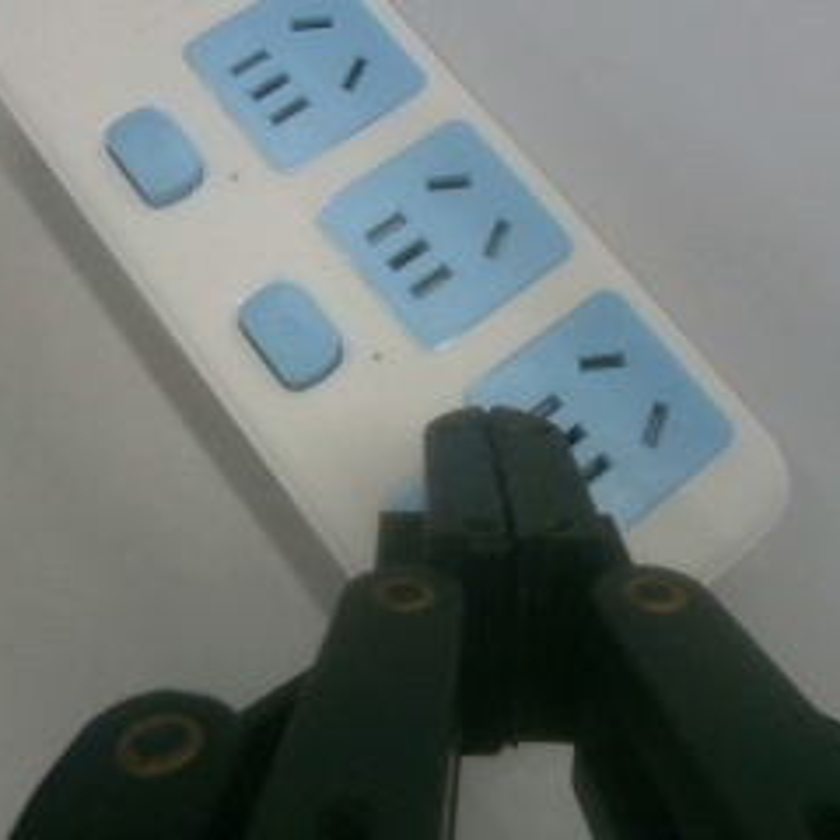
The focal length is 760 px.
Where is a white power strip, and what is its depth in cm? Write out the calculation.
Location: (379, 285)
Endpoints: (221, 396), (514, 146)
Size in the image = √((514 − 221)² + (396 − 146)²) = 385 px
True size ≈ 6.9 cm
Depth = focal length × true size ÷ size in the image = 760 × 6.9 ÷ 385 = 13.6 cm
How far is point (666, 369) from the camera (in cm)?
12.9
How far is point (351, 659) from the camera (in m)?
0.06
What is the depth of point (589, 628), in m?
0.07
